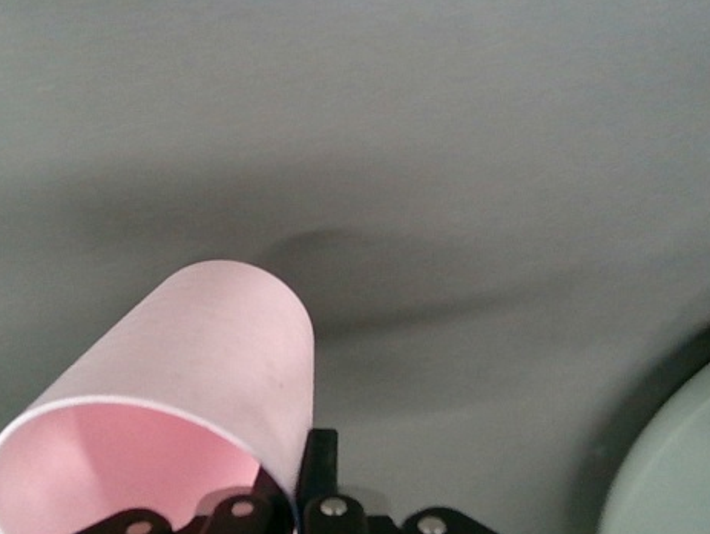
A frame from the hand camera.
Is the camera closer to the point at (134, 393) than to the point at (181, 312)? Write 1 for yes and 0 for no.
1
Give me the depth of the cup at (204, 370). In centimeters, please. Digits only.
12.3
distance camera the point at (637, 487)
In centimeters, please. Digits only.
24.9
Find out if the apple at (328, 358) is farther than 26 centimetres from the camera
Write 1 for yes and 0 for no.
Can't see any apple
